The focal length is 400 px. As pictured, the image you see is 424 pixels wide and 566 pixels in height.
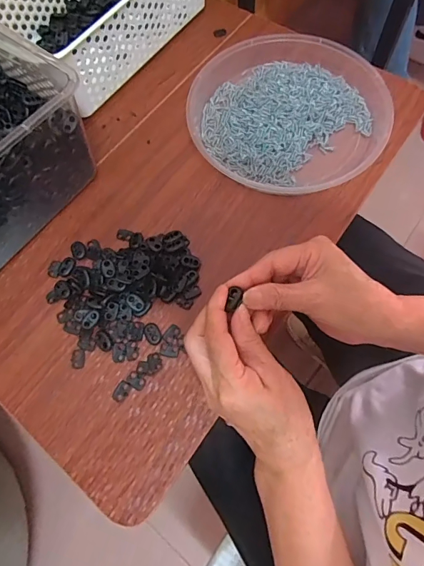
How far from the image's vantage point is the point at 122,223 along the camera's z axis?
0.450m

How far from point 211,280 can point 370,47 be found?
2.823ft

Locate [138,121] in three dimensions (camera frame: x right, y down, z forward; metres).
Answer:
(-0.095, -0.212, 0.495)

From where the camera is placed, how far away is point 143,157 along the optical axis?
478 millimetres

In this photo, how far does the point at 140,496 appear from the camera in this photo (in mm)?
373

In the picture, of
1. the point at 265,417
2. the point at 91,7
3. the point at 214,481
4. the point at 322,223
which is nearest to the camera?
the point at 265,417

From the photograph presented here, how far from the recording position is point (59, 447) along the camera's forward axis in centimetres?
38.9

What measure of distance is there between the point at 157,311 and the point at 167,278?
0.035 meters

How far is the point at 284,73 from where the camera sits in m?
0.489

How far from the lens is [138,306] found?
40.6 centimetres

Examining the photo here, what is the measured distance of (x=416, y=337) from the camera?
316 millimetres

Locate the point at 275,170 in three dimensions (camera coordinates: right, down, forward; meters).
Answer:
(0.074, -0.132, 0.450)

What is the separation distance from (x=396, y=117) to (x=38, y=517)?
0.943 meters

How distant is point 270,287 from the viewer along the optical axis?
12.57 inches

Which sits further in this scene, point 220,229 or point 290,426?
point 220,229

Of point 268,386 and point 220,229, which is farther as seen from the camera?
point 220,229

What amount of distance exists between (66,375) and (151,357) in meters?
0.087

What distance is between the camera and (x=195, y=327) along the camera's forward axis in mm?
324

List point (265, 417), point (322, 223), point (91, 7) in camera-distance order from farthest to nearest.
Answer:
point (91, 7)
point (322, 223)
point (265, 417)

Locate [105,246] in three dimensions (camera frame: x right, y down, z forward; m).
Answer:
(-0.118, -0.043, 0.443)

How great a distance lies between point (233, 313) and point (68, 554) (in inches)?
30.71

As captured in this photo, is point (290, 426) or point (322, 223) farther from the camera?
point (322, 223)

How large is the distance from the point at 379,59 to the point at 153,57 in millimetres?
704
